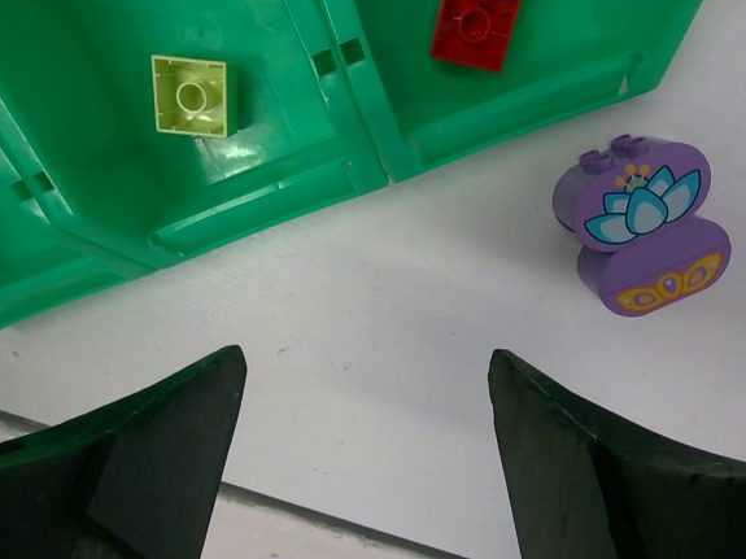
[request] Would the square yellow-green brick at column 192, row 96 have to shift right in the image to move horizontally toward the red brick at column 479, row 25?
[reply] yes
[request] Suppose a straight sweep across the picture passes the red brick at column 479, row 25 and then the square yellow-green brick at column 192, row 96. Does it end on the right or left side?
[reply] left
